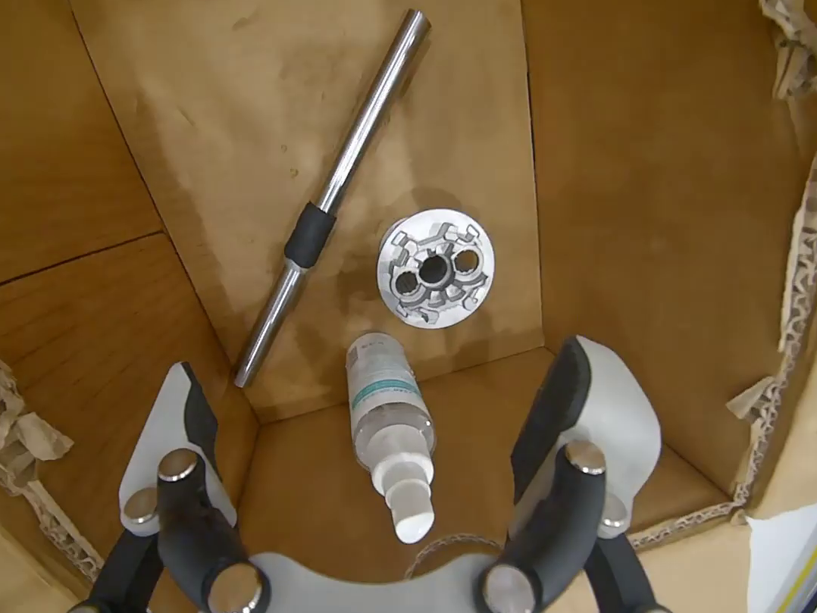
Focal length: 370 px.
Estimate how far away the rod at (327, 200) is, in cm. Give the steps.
Actual size ≈ 24.6 cm
Edges: (235, 385), (421, 12)
Size in the image = sqrt((421 - 235)^2 + (385 - 12)^2) = 417 px
Depth = focal length * actual size / size in the image = 370 * 24.6 / 417 = 21.8 cm
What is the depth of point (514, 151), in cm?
22.2
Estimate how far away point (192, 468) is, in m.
0.077
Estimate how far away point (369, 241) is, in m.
0.234
